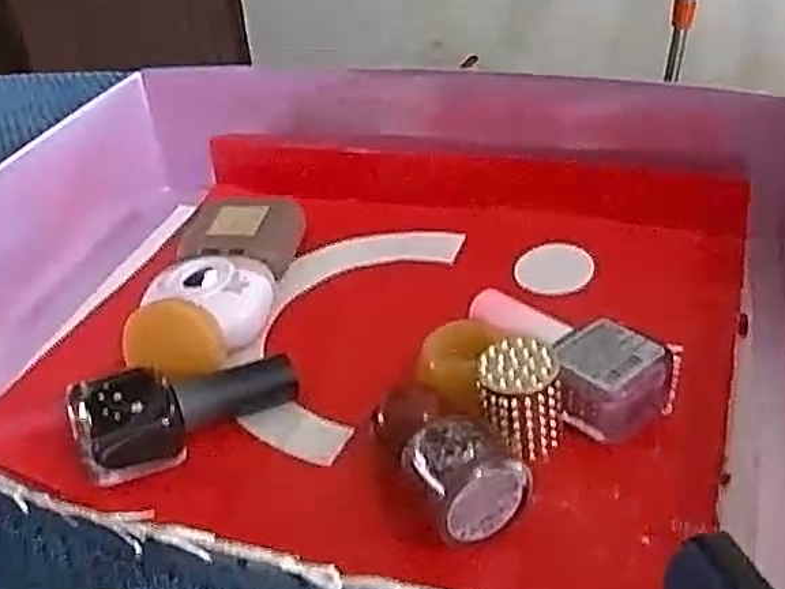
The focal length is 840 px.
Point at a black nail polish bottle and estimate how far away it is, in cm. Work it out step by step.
Position in the image: (128, 416)
Edges: (74, 440), (295, 378)
Apparent size = sqrt((295 - 74)^2 + (440 - 378)^2) = 230 px
Real size: about 7.7 cm
Depth = focal length * real size / apparent size = 840 * 7.7 / 230 = 28.1 cm
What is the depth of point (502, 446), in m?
0.223
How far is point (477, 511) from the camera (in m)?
0.221
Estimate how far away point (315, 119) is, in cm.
38.1
